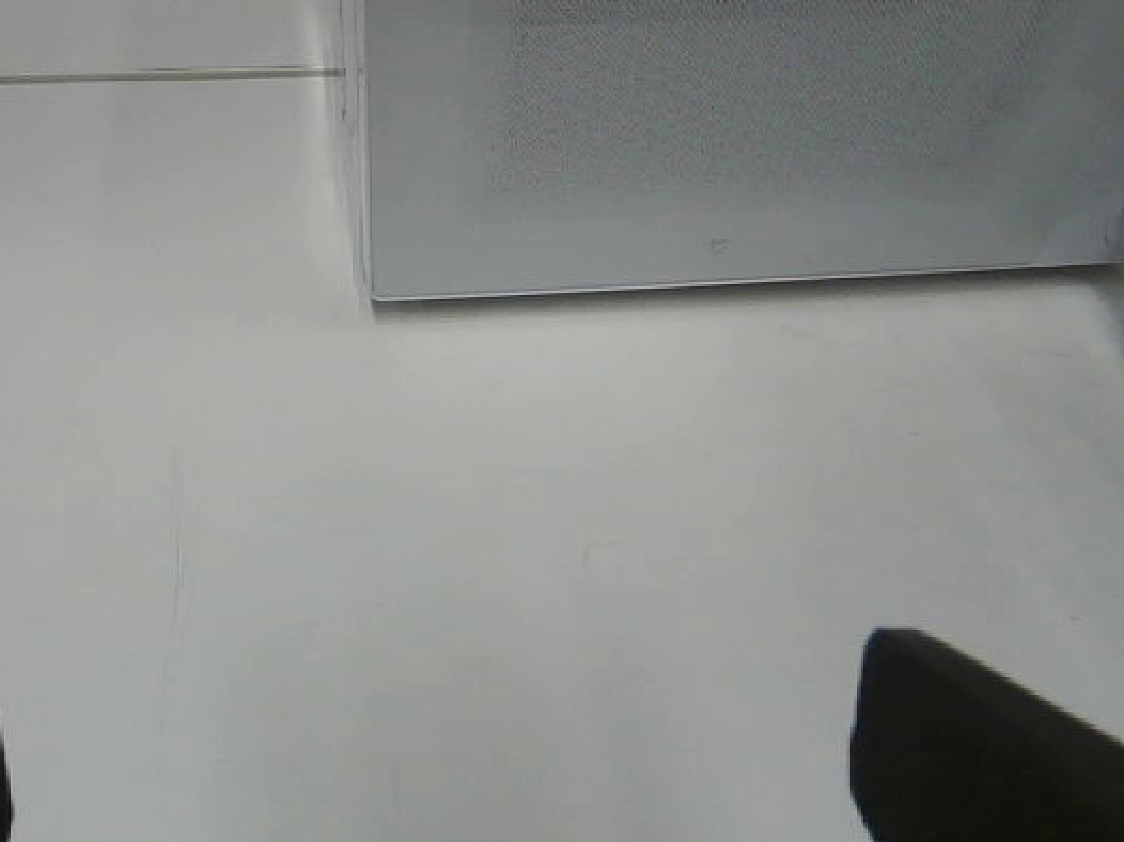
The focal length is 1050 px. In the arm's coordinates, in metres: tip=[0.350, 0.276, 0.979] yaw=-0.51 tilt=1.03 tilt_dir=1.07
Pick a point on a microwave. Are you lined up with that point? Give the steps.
Microwave: pixel (548, 144)
Spot straight below the gripper: below the image
Error right in the image ~ 0.050 m
Error up in the image ~ 0.343 m
Image right, in the arm's axes = (cos(yaw), sin(yaw)) = (cos(-0.51), sin(-0.51)) = (0.873, -0.488)
Image up, in the arm's axes = (-sin(yaw), cos(yaw)) = (0.488, 0.873)
Move = error right * image right + error up * image up = 0.050 * (0.873, -0.488) + 0.343 * (0.488, 0.873) = (0.211, 0.275) m
Goal = tip + move = (0.350, 0.276) + (0.211, 0.275) = (0.561, 0.551) m
Length of the move = sqrt(0.211**2 + 0.275**2) = 0.347 m
Lined up (within 0.02 m)? 0.347 >= 0.02, so no
